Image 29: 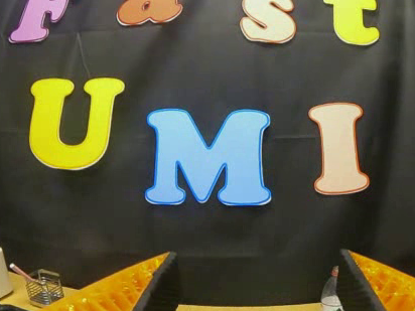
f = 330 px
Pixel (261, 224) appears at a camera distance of 33.6 inches.
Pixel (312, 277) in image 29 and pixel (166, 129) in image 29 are 24.8 inches apart.
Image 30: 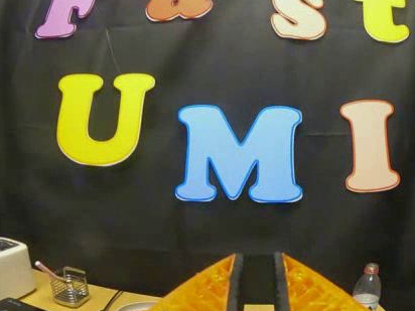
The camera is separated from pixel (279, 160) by 33.7 inches.
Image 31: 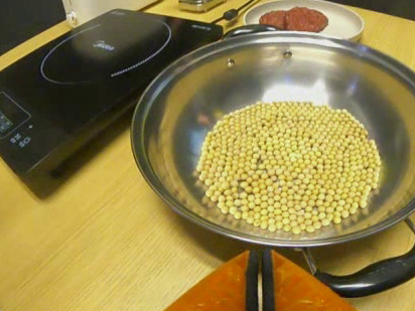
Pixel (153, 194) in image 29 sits 34.3 inches from the camera.
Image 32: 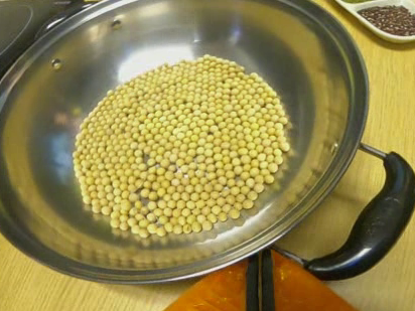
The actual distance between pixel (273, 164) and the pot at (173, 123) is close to 3.1 inches.
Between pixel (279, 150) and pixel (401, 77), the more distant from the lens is pixel (401, 77).
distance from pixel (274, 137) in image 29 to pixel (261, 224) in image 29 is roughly 10.8 inches
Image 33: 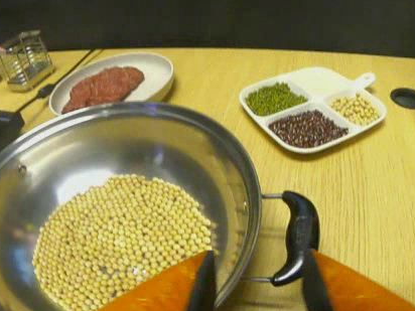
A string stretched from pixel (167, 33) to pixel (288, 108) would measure 12.9 inches.
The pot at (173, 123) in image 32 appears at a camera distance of 9.1 inches.
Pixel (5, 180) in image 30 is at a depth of 37.3 inches.
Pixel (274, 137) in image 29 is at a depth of 34.8 inches.
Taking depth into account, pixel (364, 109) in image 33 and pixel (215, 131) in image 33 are 8.2 inches apart.
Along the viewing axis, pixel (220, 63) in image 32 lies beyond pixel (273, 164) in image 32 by 2.0 inches.
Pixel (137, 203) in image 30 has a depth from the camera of 34.9 inches.
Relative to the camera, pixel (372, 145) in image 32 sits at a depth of 8.3 inches.
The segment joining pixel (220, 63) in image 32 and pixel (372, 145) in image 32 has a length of 5.5 inches.
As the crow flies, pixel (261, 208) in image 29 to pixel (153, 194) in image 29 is 11.5 inches.
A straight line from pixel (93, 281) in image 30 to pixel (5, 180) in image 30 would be 18.4 inches long.
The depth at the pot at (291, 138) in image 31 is 11.8 inches.
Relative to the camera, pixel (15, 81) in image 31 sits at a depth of 15.3 inches.
